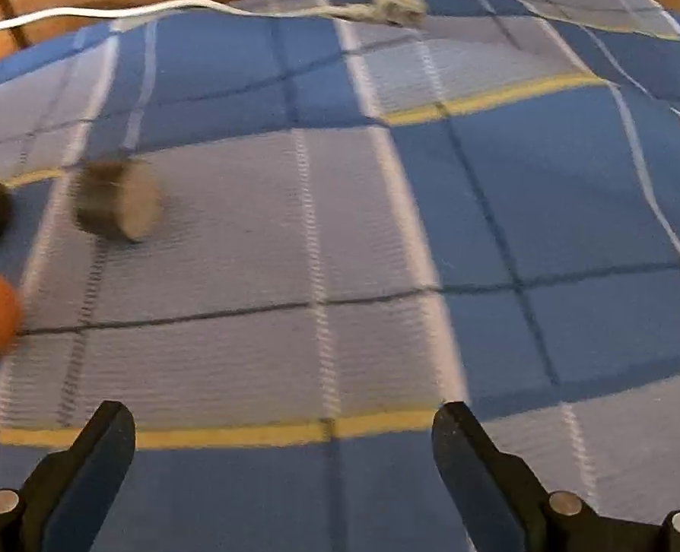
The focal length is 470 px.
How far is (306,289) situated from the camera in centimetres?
17.3

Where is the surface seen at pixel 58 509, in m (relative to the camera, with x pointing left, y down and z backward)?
(0.048, 0.041, -0.063)

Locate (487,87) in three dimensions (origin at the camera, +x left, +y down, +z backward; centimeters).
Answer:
(-7.9, -9.8, -22.4)

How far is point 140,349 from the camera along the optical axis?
0.524 feet

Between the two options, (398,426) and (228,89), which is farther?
(228,89)

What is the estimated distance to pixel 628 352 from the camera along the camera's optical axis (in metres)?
0.151

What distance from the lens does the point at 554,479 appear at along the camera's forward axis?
0.125 meters

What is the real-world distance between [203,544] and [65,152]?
23.1 cm

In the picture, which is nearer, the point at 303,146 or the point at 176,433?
the point at 176,433

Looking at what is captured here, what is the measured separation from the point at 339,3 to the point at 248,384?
0.312 meters

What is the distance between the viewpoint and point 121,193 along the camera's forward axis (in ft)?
0.560

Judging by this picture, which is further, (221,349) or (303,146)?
(303,146)

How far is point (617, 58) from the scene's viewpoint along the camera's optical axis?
284mm

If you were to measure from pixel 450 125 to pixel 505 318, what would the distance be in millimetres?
112

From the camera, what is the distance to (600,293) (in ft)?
0.549

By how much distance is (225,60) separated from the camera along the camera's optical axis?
0.266m

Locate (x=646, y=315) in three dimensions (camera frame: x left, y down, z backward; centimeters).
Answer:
(-12.5, 1.5, -16.0)

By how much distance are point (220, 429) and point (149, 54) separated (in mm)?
269

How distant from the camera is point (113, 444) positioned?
92mm

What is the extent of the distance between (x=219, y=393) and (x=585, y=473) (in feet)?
0.407

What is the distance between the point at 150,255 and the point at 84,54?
240 millimetres

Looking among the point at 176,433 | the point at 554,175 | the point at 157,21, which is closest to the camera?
the point at 176,433

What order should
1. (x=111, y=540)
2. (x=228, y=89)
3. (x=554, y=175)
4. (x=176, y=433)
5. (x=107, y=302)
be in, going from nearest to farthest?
(x=111, y=540), (x=176, y=433), (x=107, y=302), (x=554, y=175), (x=228, y=89)
